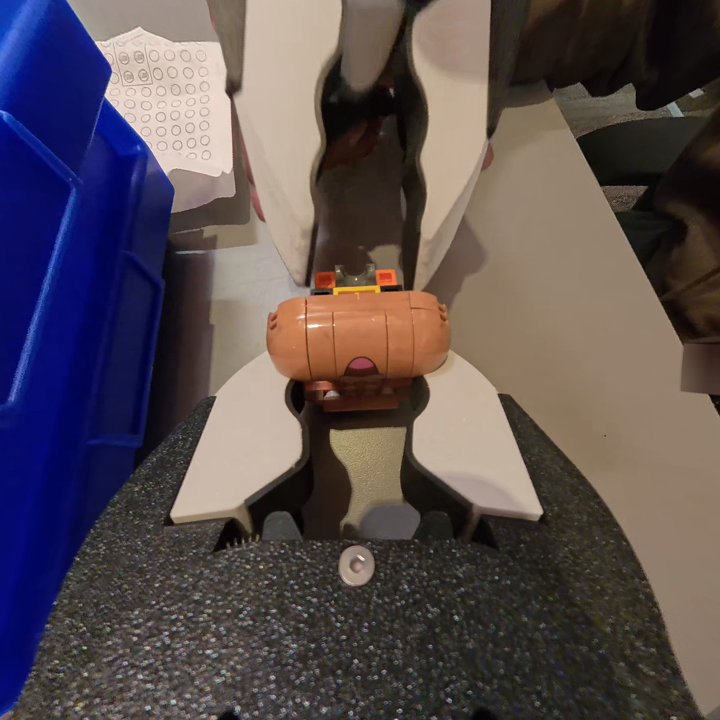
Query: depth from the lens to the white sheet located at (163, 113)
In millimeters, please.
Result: Somewhere near 181 millimeters.
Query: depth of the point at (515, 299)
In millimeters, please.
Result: Somewhere near 175 millimeters.
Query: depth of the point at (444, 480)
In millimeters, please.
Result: Somewhere near 67 millimeters.
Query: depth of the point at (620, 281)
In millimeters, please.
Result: Somewhere near 178 millimeters.
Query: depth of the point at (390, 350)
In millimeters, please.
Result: Somewhere near 93 millimeters.
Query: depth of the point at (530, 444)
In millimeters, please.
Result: Somewhere near 76 millimeters.
